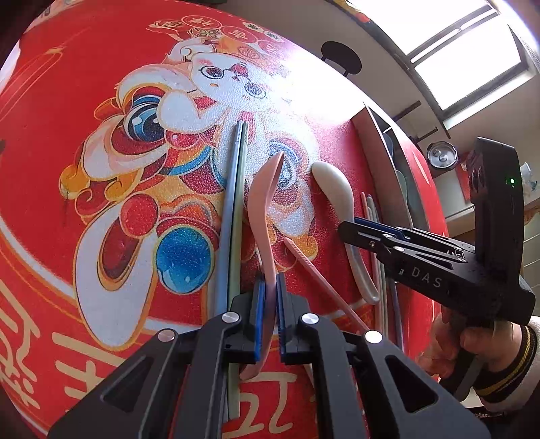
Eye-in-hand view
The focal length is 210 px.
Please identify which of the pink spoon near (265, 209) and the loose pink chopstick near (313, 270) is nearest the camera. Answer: The pink spoon sits closer.
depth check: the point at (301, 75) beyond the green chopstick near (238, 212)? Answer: Yes
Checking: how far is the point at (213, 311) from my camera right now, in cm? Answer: Looks like 11.0 centimetres.
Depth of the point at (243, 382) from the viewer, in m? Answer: That's 0.102 metres.
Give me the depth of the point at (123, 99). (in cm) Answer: Around 11.6 centimetres.
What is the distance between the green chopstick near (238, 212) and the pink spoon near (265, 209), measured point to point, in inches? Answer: It comes to 0.9 inches.
